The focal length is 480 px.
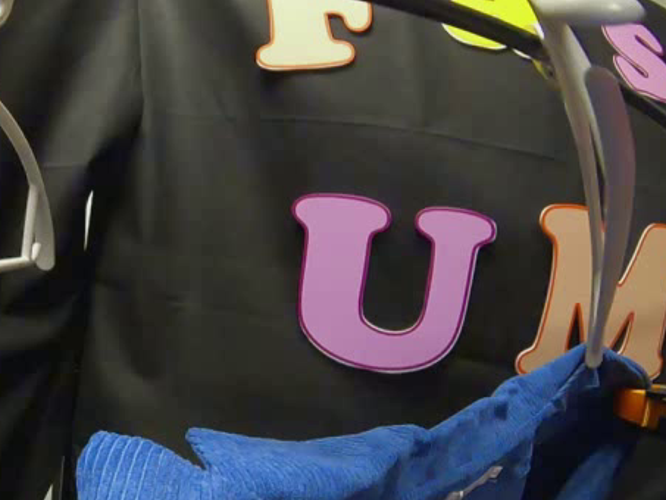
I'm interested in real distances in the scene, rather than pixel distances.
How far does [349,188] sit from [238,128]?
8.66 inches

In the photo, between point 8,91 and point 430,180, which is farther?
point 430,180

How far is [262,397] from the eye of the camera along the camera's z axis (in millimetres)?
702

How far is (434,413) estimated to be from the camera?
681 millimetres

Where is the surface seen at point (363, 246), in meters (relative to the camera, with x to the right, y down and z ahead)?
(0.048, -0.007, 0.716)

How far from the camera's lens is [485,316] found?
68.9 cm

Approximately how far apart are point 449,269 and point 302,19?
1.777ft

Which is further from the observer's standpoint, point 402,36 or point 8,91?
point 402,36

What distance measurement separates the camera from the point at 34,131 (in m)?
0.563

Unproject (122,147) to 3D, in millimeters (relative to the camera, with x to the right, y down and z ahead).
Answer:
(-356, -215, 757)

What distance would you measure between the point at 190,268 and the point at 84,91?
389 mm

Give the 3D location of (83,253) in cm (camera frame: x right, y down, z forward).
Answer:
(-40.6, 0.2, 69.1)

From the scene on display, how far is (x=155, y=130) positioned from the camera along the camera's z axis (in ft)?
2.583

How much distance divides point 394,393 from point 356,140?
17.19 inches

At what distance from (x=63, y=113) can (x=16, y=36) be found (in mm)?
169

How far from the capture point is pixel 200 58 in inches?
31.43

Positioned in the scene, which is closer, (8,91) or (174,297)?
(8,91)

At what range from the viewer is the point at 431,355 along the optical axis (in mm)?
686

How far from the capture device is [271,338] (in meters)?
0.713

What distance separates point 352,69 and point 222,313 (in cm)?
51.4

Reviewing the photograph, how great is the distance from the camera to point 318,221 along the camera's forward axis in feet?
2.396
